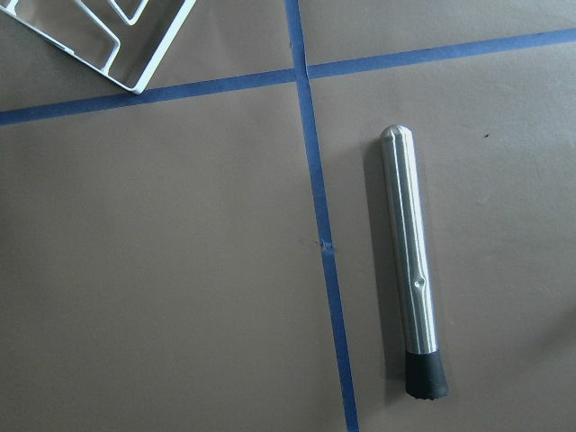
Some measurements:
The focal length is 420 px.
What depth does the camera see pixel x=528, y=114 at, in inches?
12.8 inches.
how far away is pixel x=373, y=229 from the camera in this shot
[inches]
12.9 inches.
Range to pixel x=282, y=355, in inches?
13.2 inches.
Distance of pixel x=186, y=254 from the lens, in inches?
12.8 inches.
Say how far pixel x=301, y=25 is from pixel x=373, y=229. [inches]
6.4 inches.
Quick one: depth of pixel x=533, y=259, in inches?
13.3 inches.
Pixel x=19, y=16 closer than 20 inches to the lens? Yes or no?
Yes.
